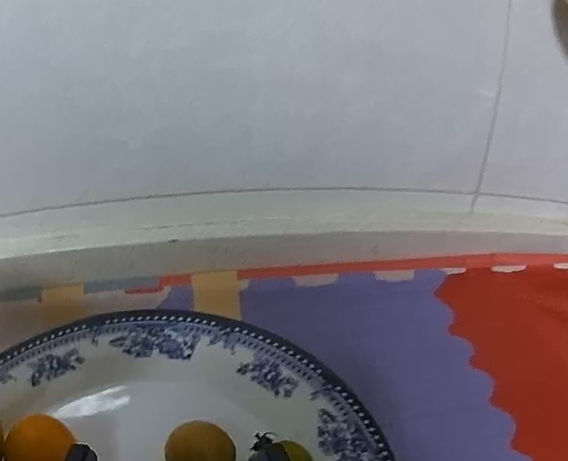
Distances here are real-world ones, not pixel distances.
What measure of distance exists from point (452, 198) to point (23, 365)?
272 millimetres

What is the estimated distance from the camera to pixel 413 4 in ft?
0.714

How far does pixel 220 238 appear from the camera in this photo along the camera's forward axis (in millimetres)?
248

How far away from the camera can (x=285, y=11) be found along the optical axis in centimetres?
20.8

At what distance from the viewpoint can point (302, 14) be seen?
0.210 m

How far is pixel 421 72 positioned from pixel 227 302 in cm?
16.9

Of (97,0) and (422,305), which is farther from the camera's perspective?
(422,305)

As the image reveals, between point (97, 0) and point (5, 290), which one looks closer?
point (97, 0)

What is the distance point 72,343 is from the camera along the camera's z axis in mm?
208

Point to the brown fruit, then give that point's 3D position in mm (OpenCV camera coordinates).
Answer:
(201,453), at (-28, 82, 152)

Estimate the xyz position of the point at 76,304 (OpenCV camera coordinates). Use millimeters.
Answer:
(-114, 39, 231)

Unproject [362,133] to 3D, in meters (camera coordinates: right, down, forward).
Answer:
(0.045, -0.055, 0.253)

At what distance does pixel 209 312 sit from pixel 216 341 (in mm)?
23

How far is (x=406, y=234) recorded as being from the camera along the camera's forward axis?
0.906 ft

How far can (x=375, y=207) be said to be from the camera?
0.908 feet

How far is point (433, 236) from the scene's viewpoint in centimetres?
28.2

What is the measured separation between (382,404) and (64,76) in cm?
22.1

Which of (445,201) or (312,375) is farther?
(445,201)
